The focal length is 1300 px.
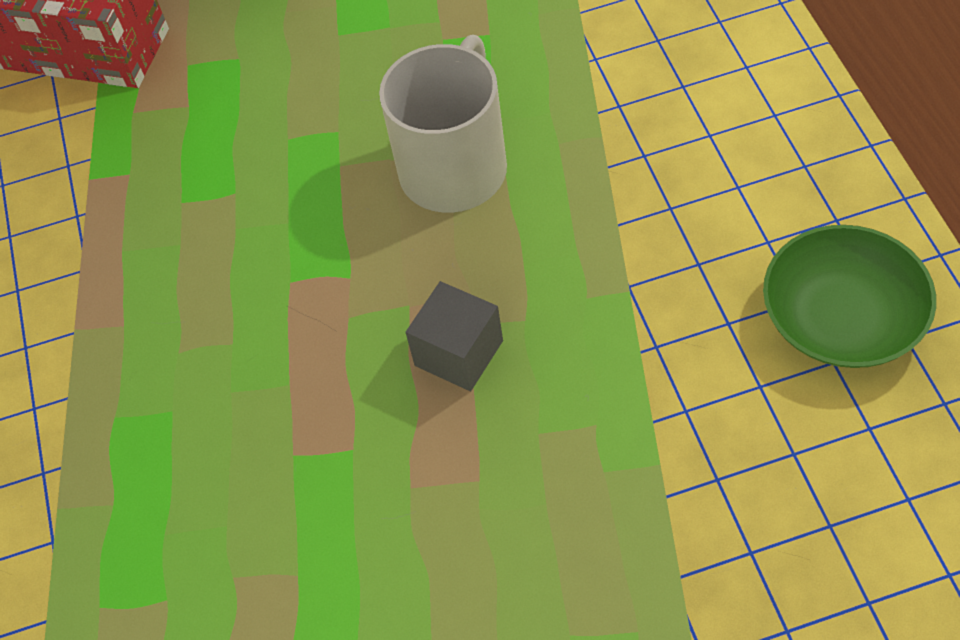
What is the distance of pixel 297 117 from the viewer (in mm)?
1016

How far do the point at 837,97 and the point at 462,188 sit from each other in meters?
0.294

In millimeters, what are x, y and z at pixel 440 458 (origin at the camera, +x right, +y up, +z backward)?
(-26, -90, -848)

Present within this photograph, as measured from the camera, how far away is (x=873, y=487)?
81.0 cm

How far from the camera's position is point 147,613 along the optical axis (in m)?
0.811

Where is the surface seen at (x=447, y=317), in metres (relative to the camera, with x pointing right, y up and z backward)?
(-0.021, 0.002, -0.852)

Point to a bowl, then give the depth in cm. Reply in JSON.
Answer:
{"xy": [849, 296], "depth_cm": 88.0}

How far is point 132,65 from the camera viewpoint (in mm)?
1033

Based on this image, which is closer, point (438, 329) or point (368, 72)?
point (438, 329)

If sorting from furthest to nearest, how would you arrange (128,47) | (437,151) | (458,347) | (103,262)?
1. (128,47)
2. (103,262)
3. (437,151)
4. (458,347)

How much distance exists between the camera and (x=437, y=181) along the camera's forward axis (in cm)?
92.3

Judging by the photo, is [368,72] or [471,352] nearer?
[471,352]

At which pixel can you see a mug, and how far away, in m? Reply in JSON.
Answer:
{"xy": [440, 103], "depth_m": 0.969}

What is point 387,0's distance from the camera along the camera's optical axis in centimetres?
107.5

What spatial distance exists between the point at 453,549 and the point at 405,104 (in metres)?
0.333

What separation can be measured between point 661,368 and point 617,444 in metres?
0.064

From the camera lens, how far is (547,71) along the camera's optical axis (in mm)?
1017

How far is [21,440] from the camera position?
0.886 m

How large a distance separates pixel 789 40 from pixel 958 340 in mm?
287
